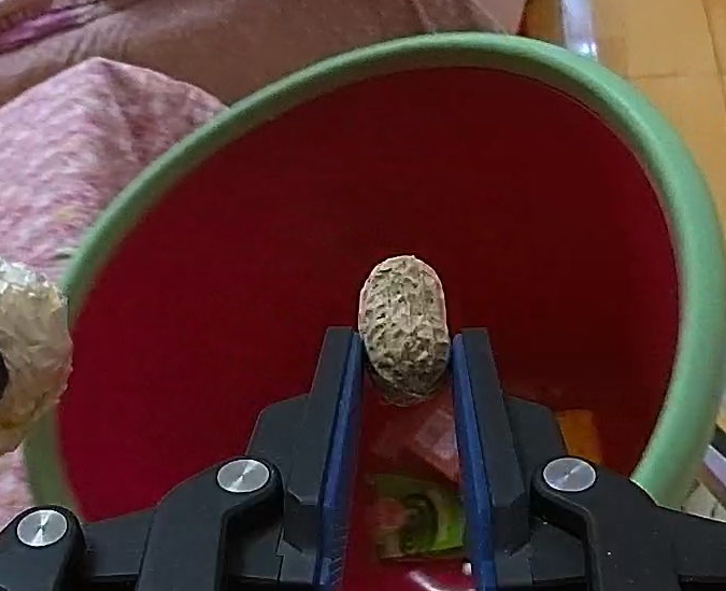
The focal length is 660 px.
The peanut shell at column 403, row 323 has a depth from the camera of 4.8 inches.
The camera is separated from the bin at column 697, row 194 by 6.7 inches.
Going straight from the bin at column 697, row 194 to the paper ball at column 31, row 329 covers 7.6 inches.
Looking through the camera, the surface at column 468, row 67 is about 9.8 inches away.
